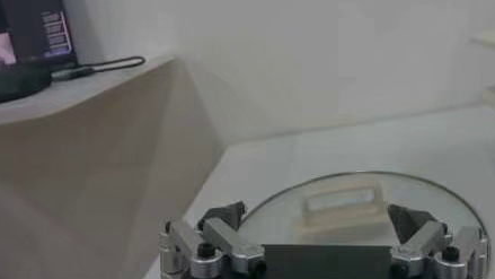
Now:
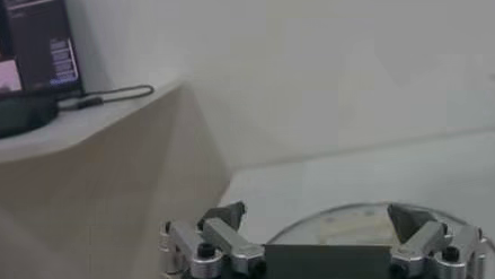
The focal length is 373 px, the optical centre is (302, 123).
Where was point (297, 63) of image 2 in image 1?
[289, 37]
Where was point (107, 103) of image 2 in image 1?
[99, 72]
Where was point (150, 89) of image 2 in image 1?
[142, 60]
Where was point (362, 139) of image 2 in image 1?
[354, 113]
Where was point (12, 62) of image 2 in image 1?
[6, 35]
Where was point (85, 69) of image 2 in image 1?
[78, 42]
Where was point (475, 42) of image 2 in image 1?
[467, 16]
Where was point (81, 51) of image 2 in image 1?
[74, 24]
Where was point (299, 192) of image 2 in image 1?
[290, 163]
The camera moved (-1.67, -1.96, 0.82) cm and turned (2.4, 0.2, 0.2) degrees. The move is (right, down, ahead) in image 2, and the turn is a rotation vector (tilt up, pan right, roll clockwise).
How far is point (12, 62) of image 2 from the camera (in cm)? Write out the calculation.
Match in image 1: (6, 35)
Lens distortion: small
With the camera's turn undone = (6, 35) rotated by (-2.4, -0.2, -0.2) degrees = (6, 52)
Disparity in y = 52 − 62 = -10 px
Pixels from centre = 52 − 123 = -71 px
Depth = (focal length × move down − pixels from centre × move ahead) ÷ disparity = (373 × (-1.96) − (-71) × 0.82) ÷ (-10) = (-731.08 − (-58.22)) ÷ (-10) = -672.86 ÷ (-10) = 67.3 cm
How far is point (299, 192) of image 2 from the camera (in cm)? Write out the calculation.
Match in image 1: (290, 163)
Lens distortion: small
With the camera's turn undone = (290, 163) rotated by (-2.4, -0.2, -0.2) degrees = (289, 179)
Disparity in y = 179 − 192 = -13 px
Pixels from centre = 179 − 123 = 56 px
Depth = (focal length × move down − pixels from centre × move ahead) ÷ disparity = (373 × (-1.96) − 56 × 0.82) ÷ (-13) = (-731.08 − 45.92) ÷ (-13) = -777 ÷ (-13) = 59.8 cm
